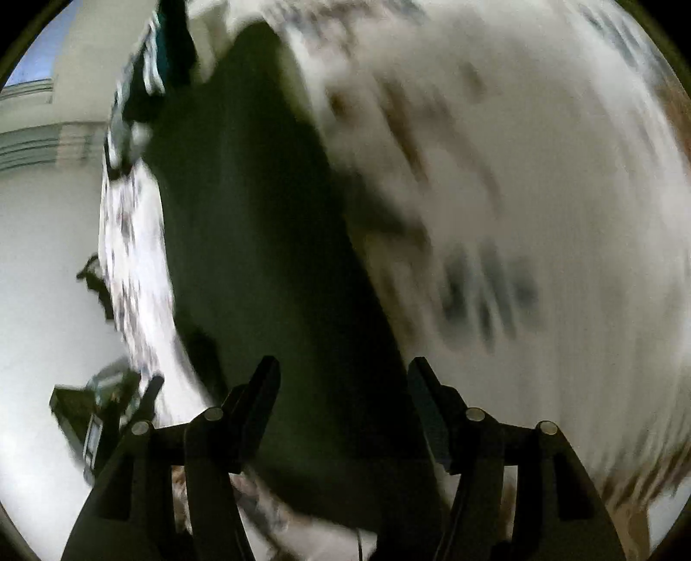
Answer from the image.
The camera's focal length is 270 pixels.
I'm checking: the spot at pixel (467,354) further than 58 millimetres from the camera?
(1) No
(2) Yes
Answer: 2
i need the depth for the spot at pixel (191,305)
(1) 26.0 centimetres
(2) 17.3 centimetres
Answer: 1
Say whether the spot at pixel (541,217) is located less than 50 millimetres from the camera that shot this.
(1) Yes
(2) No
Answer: 2
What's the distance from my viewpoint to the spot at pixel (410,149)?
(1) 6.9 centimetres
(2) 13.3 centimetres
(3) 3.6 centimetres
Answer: 2
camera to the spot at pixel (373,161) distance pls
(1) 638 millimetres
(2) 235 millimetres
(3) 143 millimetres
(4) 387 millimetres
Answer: 3
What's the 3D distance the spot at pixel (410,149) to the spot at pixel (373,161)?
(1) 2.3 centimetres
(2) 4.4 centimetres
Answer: 1
